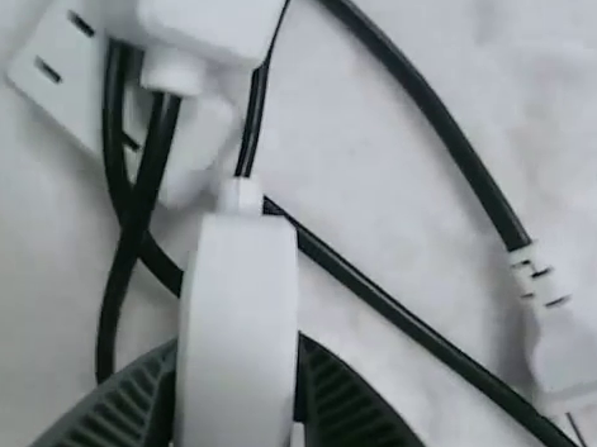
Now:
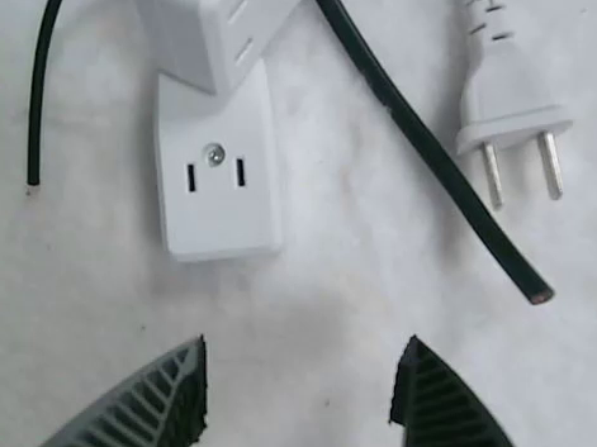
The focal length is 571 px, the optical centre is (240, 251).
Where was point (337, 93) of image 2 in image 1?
[399, 360]
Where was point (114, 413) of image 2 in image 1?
on the gripper
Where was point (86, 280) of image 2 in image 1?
out of view
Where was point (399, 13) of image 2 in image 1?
[439, 277]
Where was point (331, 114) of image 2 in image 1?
[398, 380]
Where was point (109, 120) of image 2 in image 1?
hidden
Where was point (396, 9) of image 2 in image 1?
[434, 274]
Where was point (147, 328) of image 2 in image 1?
out of view
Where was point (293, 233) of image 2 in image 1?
out of view
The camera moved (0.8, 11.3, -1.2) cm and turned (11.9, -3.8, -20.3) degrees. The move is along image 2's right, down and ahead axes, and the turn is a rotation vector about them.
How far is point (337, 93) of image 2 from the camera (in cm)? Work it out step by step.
Match in image 1: (399, 360)
Lens distortion: small
Corrected for the turn = (399, 360) rotated by (-11.9, 3.8, 20.3) degrees = (379, 553)
Parallax in y = 553 - 93 = 460 px
Pixels from centre = 553 - 251 = 302 px
Depth = (focal length · move down - pixels from centre · move ahead) / parallax = (571 · 11.3 - 302 · (-1.2)) / 460 = (6452.3 - (-362.4)) / 460 = 6814.7 / 460 = 14.8 cm
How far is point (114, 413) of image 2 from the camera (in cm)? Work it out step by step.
Match in image 1: it moves with the camera, so can't triangulate
Estimated depth ≈ 9.9 cm
